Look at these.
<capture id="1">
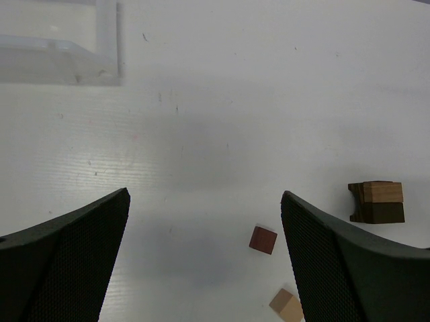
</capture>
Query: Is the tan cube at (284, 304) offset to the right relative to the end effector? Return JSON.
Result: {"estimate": true}
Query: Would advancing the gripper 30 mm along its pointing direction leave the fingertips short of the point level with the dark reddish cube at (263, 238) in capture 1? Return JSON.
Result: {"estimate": true}
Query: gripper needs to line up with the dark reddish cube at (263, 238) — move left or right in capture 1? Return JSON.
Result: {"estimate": "right"}
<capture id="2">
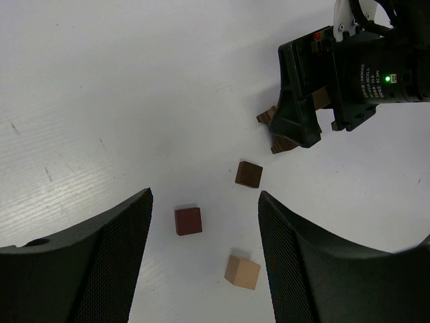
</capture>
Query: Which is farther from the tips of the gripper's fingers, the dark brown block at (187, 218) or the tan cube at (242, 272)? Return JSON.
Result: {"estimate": "tan cube"}
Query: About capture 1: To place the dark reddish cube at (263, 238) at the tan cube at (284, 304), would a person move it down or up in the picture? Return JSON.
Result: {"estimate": "down"}
